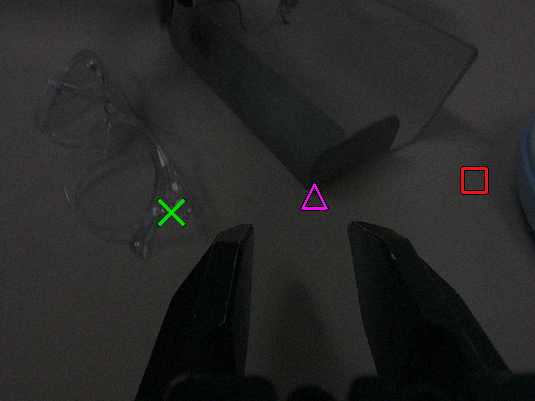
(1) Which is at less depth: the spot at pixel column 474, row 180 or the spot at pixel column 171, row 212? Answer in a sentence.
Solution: It looks like the spot at pixel column 171, row 212 is nearer.
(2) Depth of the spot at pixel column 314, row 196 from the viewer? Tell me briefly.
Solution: 15.8 cm.
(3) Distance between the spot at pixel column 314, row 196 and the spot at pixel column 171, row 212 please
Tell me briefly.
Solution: Best guess: 6.6 cm.
